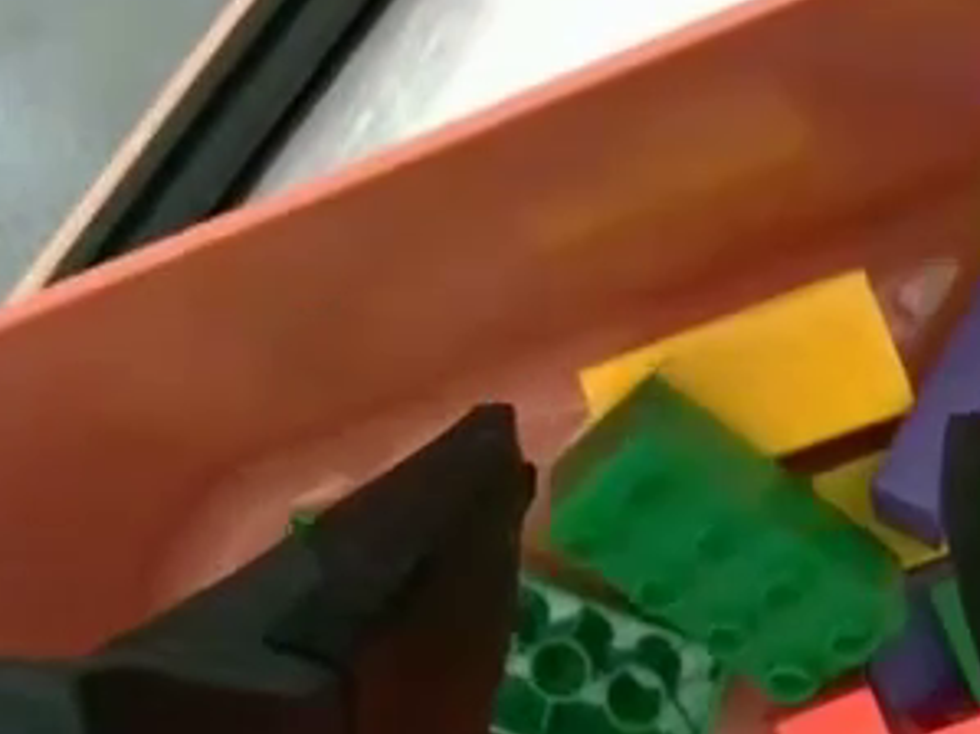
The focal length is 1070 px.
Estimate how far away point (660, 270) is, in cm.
20.4
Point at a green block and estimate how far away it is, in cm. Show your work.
Position in the image: (686, 519)
Edges: (578, 442), (869, 650)
Size in the image = √((869 - 578)² + (650 - 442)²) = 358 px
Physical size ≈ 6.3 cm
Depth = focal length × physical size / size in the image = 1070 × 6.3 / 358 = 18.8 cm
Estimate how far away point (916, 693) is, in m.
0.200
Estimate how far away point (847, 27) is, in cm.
13.6
